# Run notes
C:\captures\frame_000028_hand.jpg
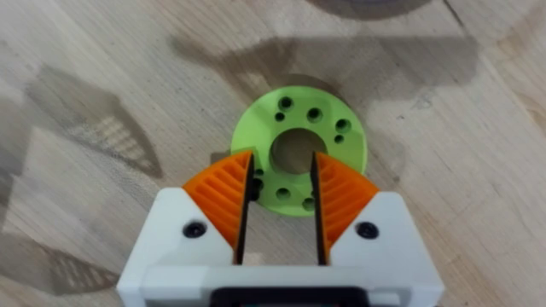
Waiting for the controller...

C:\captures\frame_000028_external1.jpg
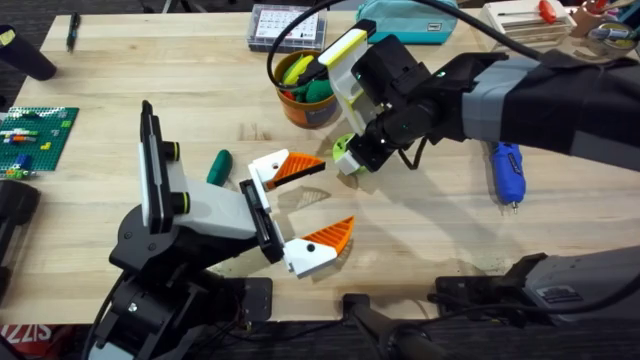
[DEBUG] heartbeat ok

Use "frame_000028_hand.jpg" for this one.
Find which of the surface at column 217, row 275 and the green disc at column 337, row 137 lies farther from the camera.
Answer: the green disc at column 337, row 137
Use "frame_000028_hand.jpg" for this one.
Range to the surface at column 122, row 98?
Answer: roughly 21.9 cm
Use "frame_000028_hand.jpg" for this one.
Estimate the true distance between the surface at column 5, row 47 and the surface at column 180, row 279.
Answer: roughly 21.4 cm
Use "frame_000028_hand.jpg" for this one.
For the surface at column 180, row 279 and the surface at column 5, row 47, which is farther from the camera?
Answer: the surface at column 5, row 47
